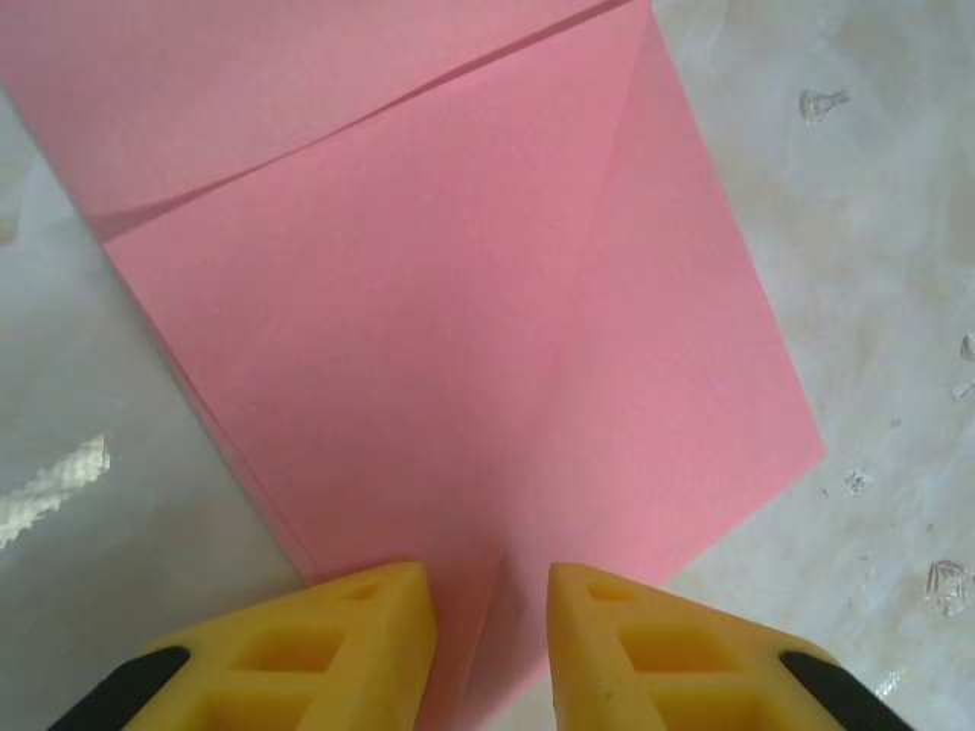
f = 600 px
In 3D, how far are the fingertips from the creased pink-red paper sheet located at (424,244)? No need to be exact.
0.05m
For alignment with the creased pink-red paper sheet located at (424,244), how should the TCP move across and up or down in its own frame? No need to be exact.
left: 0.01m; up: 0.05m
